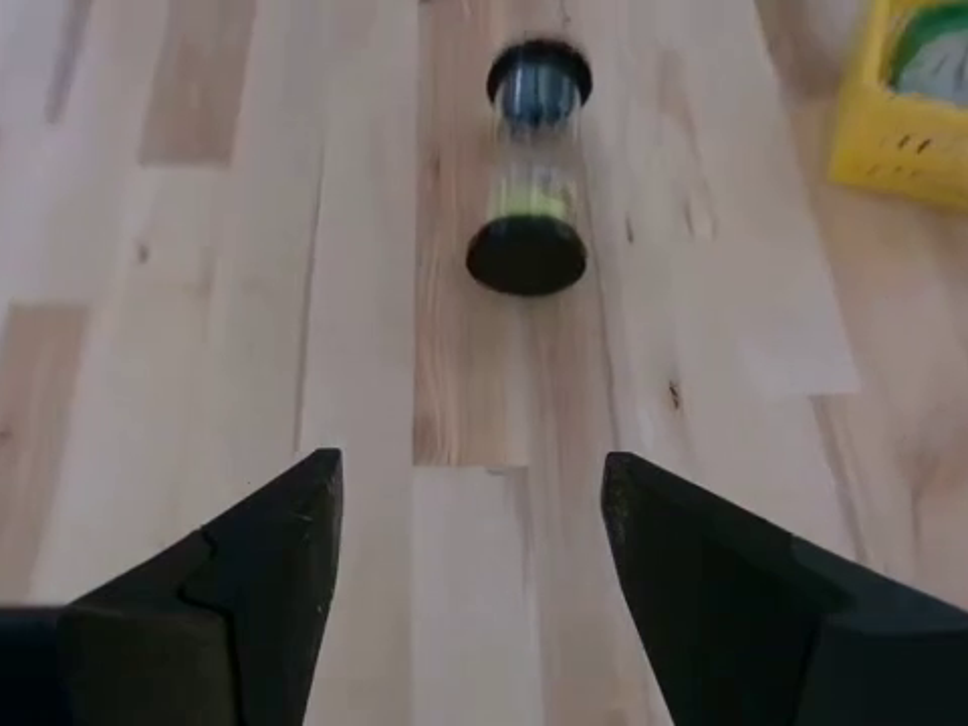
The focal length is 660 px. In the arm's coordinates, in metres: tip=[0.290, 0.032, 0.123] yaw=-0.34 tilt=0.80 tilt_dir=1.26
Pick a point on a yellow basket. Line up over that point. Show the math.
Yellow basket: at (964, 160)
Going straight down, the gripper lands at: (456, 584)
Error right in the picture ~ 0.200 m
Error up in the picture ~ 0.149 m
Picture right, in the arm's axes = (cos(yaw), sin(yaw)) = (cos(-0.34), sin(-0.34)) = (0.943, -0.333)
Picture up, in the arm's axes = (-sin(yaw), cos(yaw)) = (0.333, 0.943)
Move = error right * picture right + error up * picture up = 0.200 * (0.943, -0.333) + 0.149 * (0.333, 0.943) = (0.238, 0.074) m
Goal = tip + move = (0.290, 0.032) + (0.238, 0.074) = (0.528, 0.106) m
Length of the move = sqrt(0.238**2 + 0.074**2) = 0.249 m
Already lined up (within 0.02 m)? 0.249 >= 0.02, so no
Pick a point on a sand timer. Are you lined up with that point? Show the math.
Sand timer: at (525, 261)
Going straight down, the gripper lands at: (456, 584)
Error right in the picture ~ 0.030 m
Error up in the picture ~ 0.117 m
Picture right, in the arm's axes = (cos(yaw), sin(yaw)) = (cos(-0.34), sin(-0.34)) = (0.943, -0.333)
Picture up, in the arm's axes = (-sin(yaw), cos(yaw)) = (0.333, 0.943)
Move = error right * picture right + error up * picture up = 0.030 * (0.943, -0.333) + 0.117 * (0.333, 0.943) = (0.067, 0.100) m
Goal = tip + move = (0.290, 0.032) + (0.067, 0.100) = (0.357, 0.132) m
Length of the move = sqrt(0.067**2 + 0.100**2) = 0.120 m
Lined up (within 0.02 m)? 0.120 >= 0.02, so no
